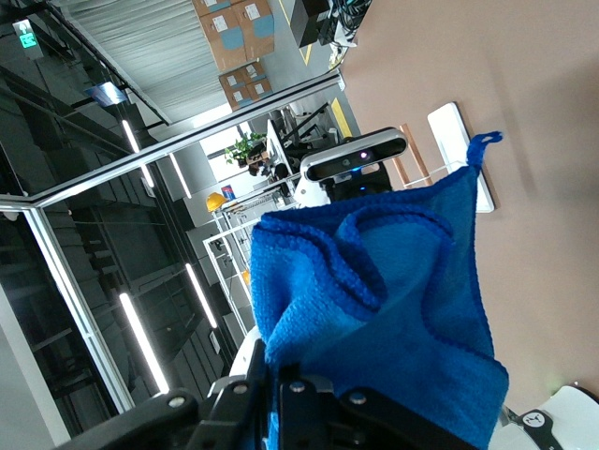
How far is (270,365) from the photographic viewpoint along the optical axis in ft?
0.44

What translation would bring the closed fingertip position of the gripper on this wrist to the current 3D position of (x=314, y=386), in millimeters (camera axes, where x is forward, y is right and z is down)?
(-44, 15, -7)

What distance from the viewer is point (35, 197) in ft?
3.95

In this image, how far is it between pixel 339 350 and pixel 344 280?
3.3 centimetres

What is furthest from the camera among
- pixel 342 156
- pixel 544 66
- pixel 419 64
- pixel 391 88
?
pixel 391 88

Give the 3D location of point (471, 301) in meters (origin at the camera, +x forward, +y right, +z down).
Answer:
(0.176, 0.083, 0.036)

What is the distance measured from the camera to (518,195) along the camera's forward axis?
663mm

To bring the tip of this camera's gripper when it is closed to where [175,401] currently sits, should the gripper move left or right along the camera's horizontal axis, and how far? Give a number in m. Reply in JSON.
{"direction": "left", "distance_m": 0.027}

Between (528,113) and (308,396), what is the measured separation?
2.032ft

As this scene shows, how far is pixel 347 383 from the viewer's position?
14.6 cm

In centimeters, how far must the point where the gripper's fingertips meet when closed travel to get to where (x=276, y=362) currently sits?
3.1

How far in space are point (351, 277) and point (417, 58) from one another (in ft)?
2.65

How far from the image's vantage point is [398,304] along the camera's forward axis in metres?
0.15

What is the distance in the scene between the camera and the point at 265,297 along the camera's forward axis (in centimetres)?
14.4

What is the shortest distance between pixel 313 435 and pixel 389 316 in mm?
76

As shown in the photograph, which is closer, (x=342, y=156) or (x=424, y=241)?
(x=424, y=241)

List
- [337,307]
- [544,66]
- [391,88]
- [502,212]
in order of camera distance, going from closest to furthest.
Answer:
[337,307]
[544,66]
[502,212]
[391,88]

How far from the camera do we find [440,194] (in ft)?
0.56

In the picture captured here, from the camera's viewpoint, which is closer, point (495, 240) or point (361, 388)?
point (361, 388)

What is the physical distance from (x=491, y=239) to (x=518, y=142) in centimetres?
26.5

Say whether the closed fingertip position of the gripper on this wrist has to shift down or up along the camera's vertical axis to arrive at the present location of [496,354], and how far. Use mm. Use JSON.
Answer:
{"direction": "down", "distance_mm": 297}

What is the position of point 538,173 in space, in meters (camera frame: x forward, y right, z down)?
(0.595, 0.393, -0.087)

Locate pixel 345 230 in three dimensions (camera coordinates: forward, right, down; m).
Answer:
(0.141, 0.017, 0.001)

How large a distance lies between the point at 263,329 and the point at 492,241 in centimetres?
79.1

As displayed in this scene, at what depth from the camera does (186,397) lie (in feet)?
0.37

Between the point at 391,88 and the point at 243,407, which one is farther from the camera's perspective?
the point at 391,88

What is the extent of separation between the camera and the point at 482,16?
1.883 feet
